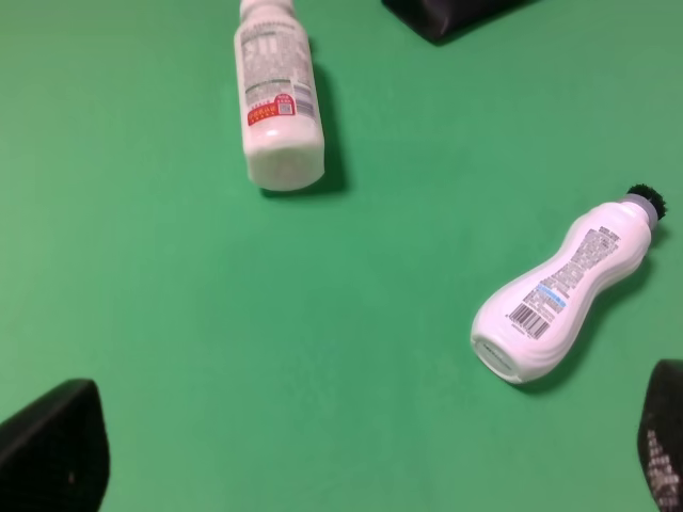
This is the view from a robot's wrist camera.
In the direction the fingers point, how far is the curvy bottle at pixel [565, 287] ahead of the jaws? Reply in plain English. In the gripper's forward direction, the gap from the tips to the curvy bottle at pixel [565, 287] measures 21.0 cm.
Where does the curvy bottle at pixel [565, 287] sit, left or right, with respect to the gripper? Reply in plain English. To bring the tool in line with the curvy bottle at pixel [565, 287], nudge it right.
